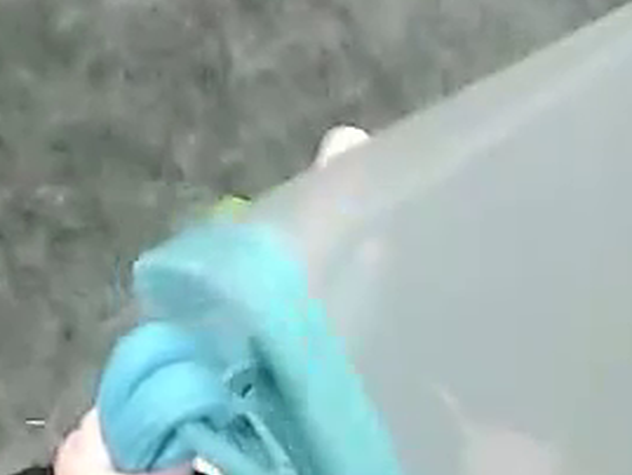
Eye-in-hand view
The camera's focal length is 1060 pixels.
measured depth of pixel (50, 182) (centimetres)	23
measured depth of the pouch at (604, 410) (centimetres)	25
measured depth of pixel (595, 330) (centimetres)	24
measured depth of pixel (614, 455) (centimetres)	25
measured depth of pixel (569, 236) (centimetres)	25
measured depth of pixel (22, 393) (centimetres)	22
